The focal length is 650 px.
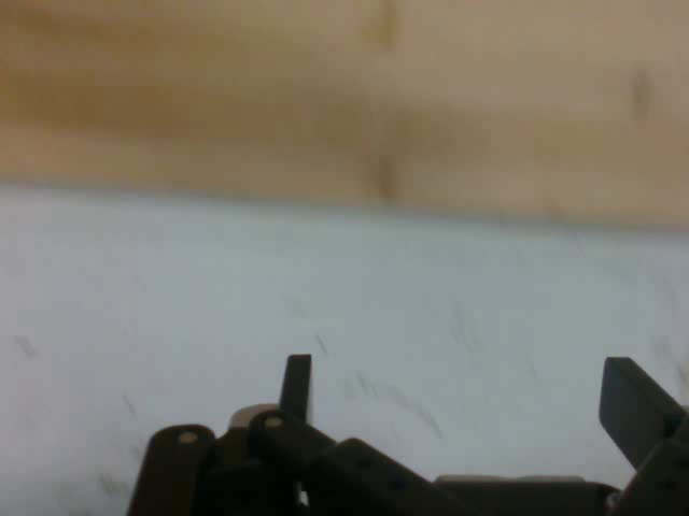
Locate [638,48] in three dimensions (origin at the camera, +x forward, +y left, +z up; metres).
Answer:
(0.333, -0.149, 0.106)

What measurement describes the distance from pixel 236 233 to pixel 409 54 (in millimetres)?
126

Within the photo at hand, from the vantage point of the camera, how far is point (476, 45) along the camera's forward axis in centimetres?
31.5

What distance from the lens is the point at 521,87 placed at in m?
0.338

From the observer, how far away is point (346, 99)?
1.059 ft

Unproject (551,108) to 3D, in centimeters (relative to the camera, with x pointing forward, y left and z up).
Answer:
(35.0, -11.0, 8.0)

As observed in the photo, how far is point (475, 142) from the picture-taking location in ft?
1.169

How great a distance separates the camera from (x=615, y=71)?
1.117ft

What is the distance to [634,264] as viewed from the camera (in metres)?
0.417

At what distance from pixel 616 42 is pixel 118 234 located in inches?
10.44

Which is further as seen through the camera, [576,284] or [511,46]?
[576,284]

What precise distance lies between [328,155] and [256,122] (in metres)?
0.043

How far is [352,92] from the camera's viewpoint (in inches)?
12.63

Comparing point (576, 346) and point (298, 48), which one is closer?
point (298, 48)

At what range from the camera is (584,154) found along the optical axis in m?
0.375

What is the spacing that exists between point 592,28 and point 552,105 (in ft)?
0.146
